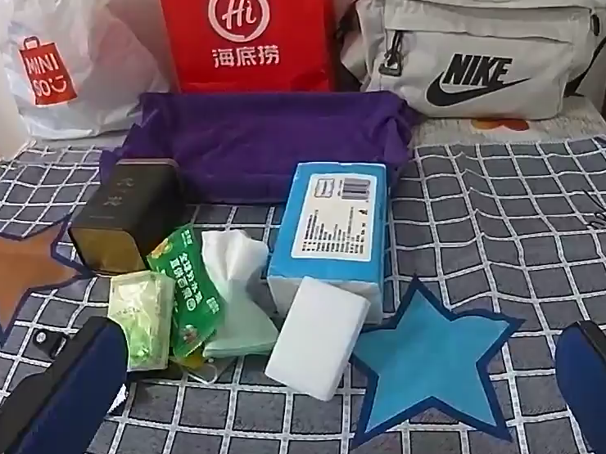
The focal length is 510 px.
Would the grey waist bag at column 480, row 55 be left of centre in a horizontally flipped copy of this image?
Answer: Yes
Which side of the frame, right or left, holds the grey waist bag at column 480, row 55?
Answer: Right
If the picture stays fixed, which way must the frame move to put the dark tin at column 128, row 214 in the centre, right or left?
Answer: Left
